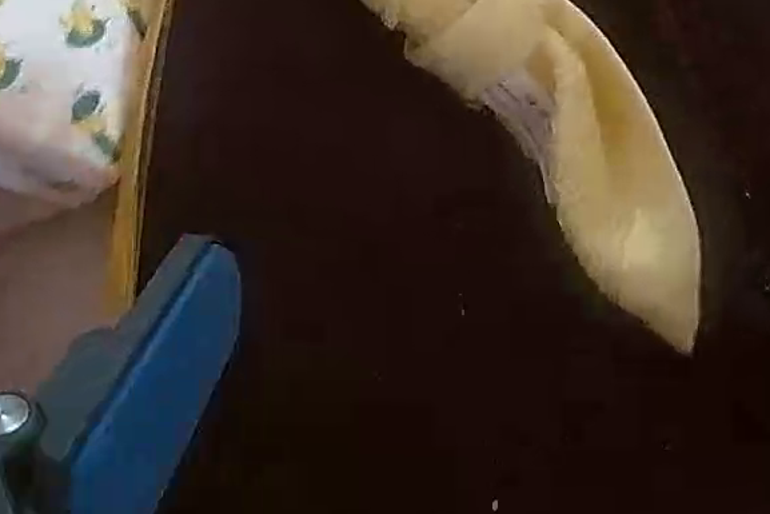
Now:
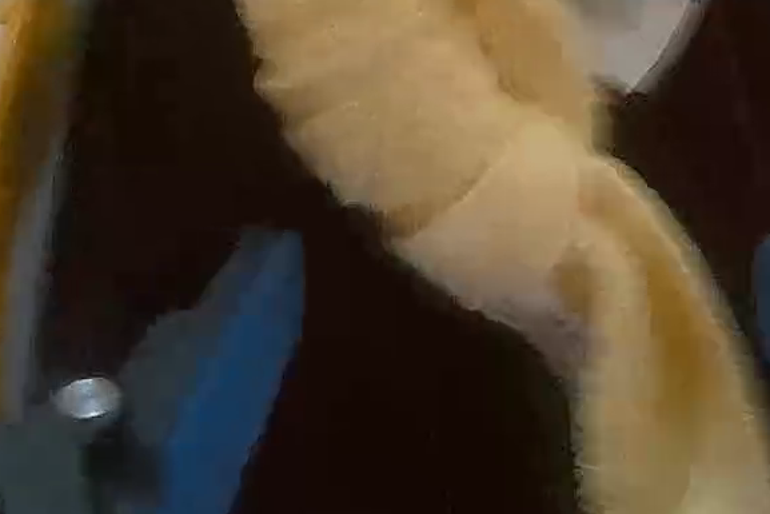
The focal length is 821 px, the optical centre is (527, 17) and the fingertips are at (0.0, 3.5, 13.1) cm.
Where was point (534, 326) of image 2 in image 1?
[513, 108]
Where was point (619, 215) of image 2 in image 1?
[568, 27]
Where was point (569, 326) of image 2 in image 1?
[538, 103]
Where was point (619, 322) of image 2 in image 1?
[572, 92]
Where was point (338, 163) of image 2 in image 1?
out of view
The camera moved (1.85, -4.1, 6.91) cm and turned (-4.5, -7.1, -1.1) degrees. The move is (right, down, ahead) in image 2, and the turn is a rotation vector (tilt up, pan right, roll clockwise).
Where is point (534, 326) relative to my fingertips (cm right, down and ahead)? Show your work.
Same point in image 1: (513, 108)
Lens distortion: large, but it mostly cancels out here
Without the rotation = (513, 108) rotated by (4.5, 7.1, 1.1) degrees = (614, 44)
Shift in y = 44 - 326 = -282 px
Pixels from centre = 44 - 17 = 27 px
Depth = (focal length · move down - pixels from centre · move ahead) / shift = (821 · (-4.1) - 27 · 6.91) / (-282) = (-3366.1 - 186.57) / (-282) = -3552.67 / (-282) = 12.6 cm
Right of the camera ≈ 0.1 cm
Down from the camera ≈ 5.0 cm
Offset = (right, down, depth) - fingertips = (0.1, 5.0, 12.6) - (0.0, 3.5, 13.1) = (0.1, 1.5, -0.5) cm
Between the fingers? maybe
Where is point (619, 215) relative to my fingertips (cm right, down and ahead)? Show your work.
Same point in image 1: (568, 27)
Lens distortion: small
Without the rotation = (568, 27) rotated by (4.5, 7.1, 1.1) degrees = (672, -36)
Shift in y = -36 - 215 = -251 px
Pixels from centre = -36 - 17 = -53 px
Depth = (focal length · move down - pixels from centre · move ahead) / shift = (821 · (-4.1) - (-53) · 6.91) / (-251) = (-3366.1 - (-366.23)) / (-251) = -2999.87 / (-251) = 12.0 cm
Right of the camera = (x - centre x) · depth / focal length = (619 - 527) · 12.0 / 821 = 1.3 cm
Down from the camera = (y - centre y) · depth / focal length = (215 - 17) · 12.0 / 821 = 2.9 cm
Offset = (right, down, depth) - fingertips = (1.3, 2.9, 12.0) - (0.0, 3.5, 13.1) = (1.3, -0.6, -1.1) cm
Between the fingers? yes
